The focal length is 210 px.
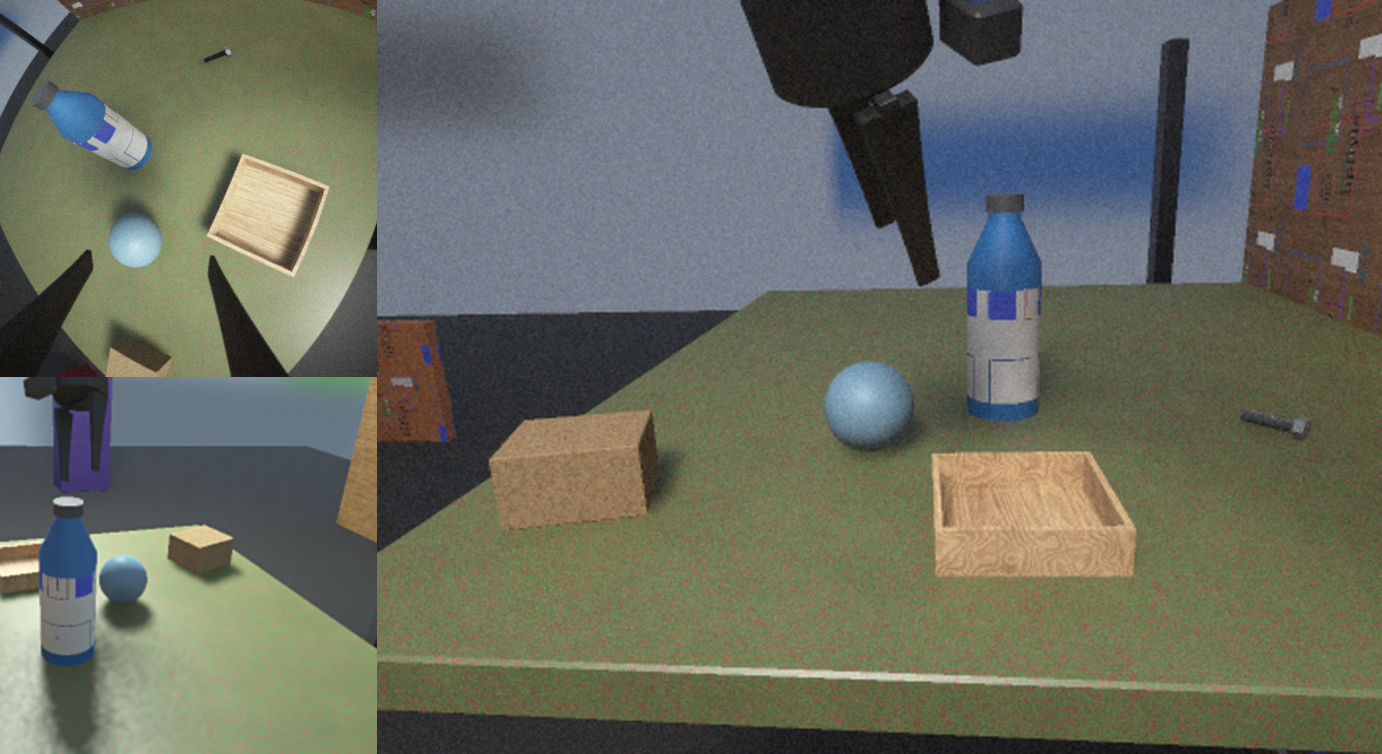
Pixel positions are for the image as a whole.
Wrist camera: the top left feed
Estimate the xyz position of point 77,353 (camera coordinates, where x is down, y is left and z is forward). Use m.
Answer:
(1.232, 0.789, 1.091)

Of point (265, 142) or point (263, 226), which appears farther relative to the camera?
point (265, 142)

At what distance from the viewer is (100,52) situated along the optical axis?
451 mm

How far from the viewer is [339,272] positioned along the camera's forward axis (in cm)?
18.9

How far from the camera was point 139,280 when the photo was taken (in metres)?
0.27

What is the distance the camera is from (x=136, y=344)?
0.24 m

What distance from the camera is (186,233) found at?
266mm

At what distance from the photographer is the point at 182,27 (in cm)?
36.0

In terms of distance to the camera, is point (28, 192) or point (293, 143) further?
point (28, 192)

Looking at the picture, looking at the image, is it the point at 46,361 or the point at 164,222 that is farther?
the point at 46,361

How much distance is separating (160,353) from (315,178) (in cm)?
30.1

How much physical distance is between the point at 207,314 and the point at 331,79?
0.36m

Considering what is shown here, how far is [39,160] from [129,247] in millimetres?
396

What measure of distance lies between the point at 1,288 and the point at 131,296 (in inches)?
106.62

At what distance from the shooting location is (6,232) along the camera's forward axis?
44.8 cm

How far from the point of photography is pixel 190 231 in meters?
0.26

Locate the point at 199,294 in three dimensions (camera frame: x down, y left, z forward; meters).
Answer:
(0.130, -0.016, 0.241)
